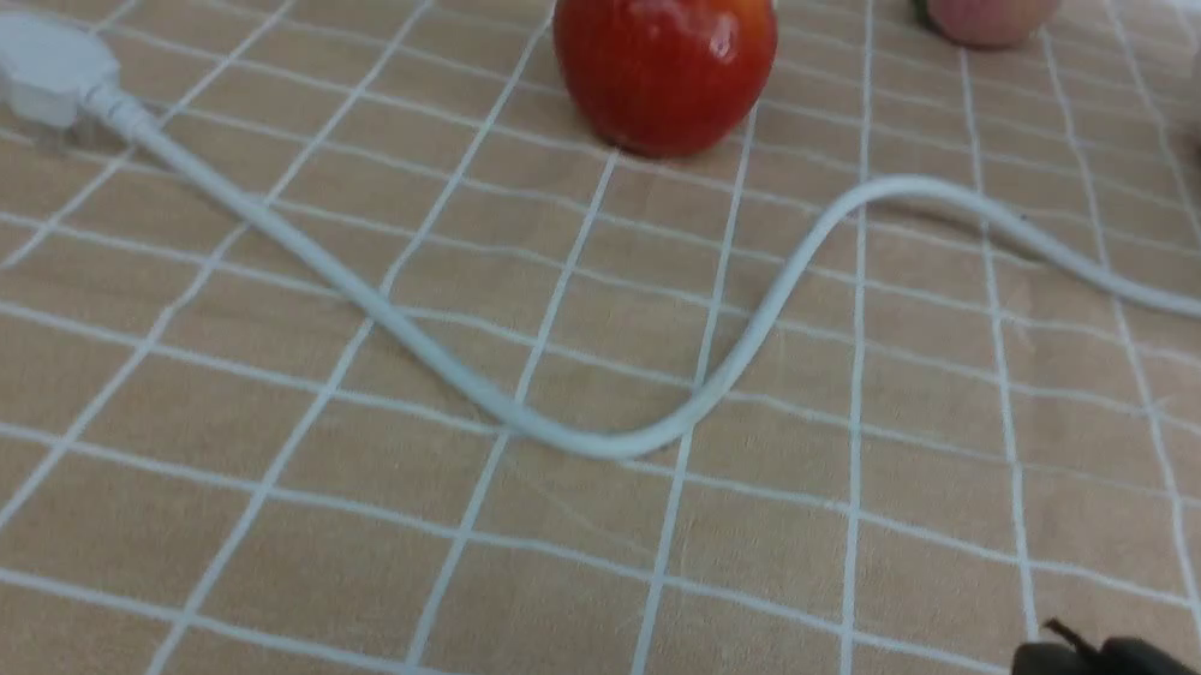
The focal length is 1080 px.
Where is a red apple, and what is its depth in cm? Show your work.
Pixel: (661, 58)
Edge pixels: (563, 79), (765, 79)
Size in pixels = 765 − 563 = 202 px
True size ≈ 6.9 cm
Depth = focal length × true size ÷ size in pixels = 1080 × 6.9 ÷ 202 = 36.9 cm
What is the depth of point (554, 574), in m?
0.24
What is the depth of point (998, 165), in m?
0.46
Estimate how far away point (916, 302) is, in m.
0.36
